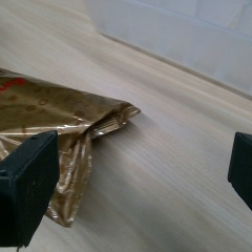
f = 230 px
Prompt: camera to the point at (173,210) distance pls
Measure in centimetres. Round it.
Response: 13

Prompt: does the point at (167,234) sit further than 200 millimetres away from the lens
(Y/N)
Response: N

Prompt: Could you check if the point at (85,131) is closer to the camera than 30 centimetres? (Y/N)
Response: Y

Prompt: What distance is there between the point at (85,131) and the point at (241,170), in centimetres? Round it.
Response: 8

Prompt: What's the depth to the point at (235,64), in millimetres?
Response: 138

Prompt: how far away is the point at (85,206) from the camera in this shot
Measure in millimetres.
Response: 138

